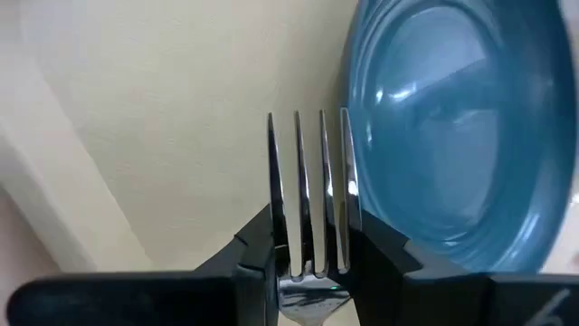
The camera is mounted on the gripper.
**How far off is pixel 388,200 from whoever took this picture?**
Roughly 18.1 cm from the viewpoint.

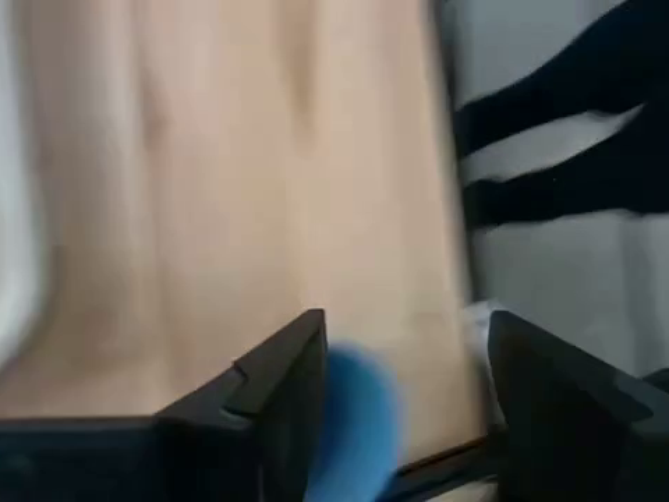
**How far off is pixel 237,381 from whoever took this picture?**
Roughly 7.1 cm from the viewpoint.

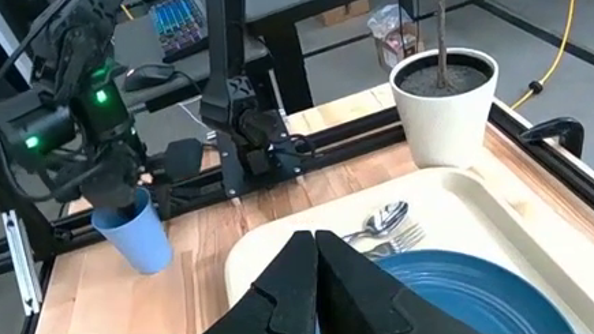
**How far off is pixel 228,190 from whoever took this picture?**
Roughly 68.7 cm from the viewpoint.

